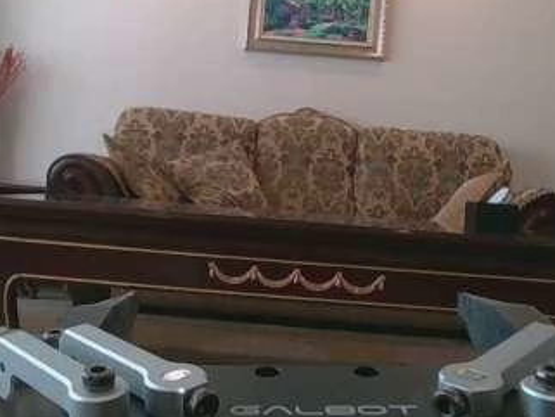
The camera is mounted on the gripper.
Q: Camera distance of pixel (249,137) (metres)?
A: ~3.60 metres.
Q: what depth is pixel (403,213) at
Use metres.
A: ~3.46 metres.
Q: Which of pixel (427,269) and pixel (52,71) is at the front, depth-wise?
A: Pixel (427,269).
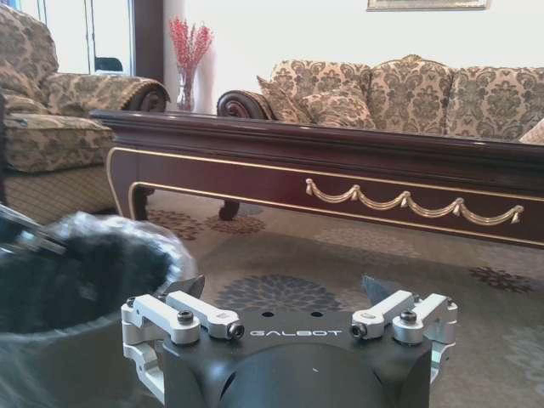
Q: Camera distance of pixel (315,31) (metres)?
A: ~2.68 metres.
Q: what depth is pixel (118,167) at
Use metres.
A: ~0.99 metres.
Q: Which of pixel (322,107) and pixel (504,333) is at the front, depth-wise?
A: Pixel (504,333).
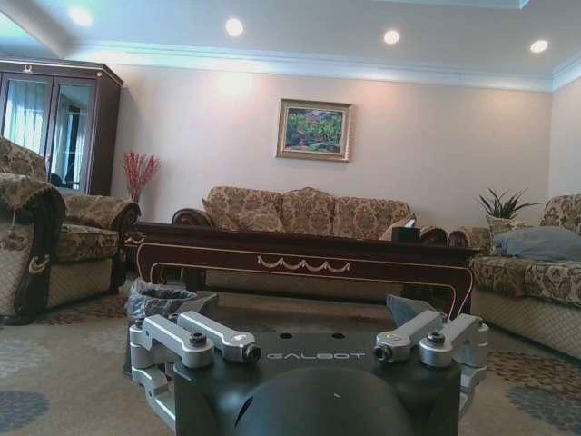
Q: Camera distance of pixel (334,168) (metres)?
A: ~3.92 metres.
Q: what depth is pixel (18,341) at
Use metres.
A: ~1.39 metres.
Q: Which of pixel (442,155) and pixel (124,221) is at the front, depth-wise?
A: Pixel (124,221).
